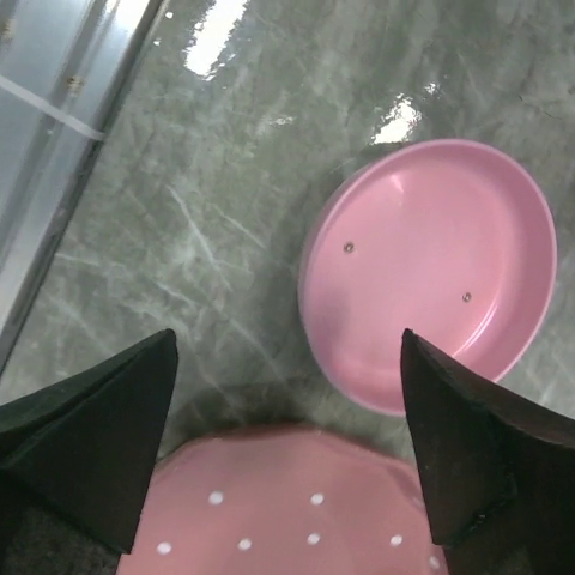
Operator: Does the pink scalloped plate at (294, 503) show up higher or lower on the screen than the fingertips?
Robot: Lower.
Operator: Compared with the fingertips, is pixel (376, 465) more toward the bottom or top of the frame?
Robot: Bottom.
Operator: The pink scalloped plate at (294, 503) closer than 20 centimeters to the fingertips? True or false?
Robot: True.
